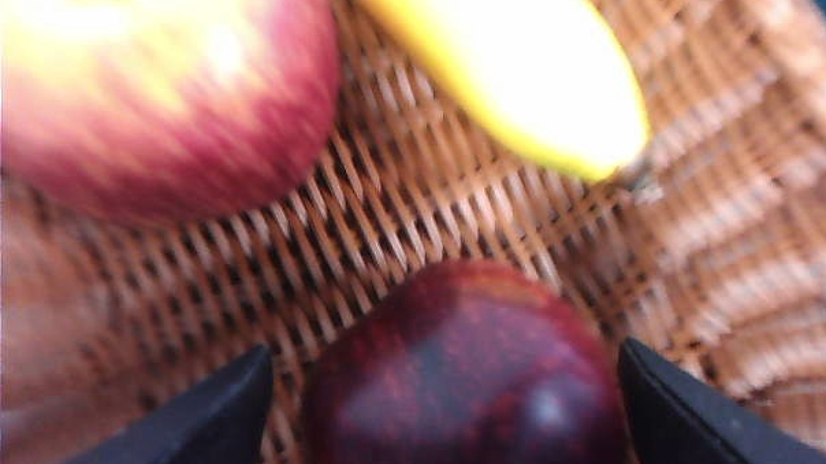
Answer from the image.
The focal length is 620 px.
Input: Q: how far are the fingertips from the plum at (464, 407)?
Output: Approximately 25 mm.
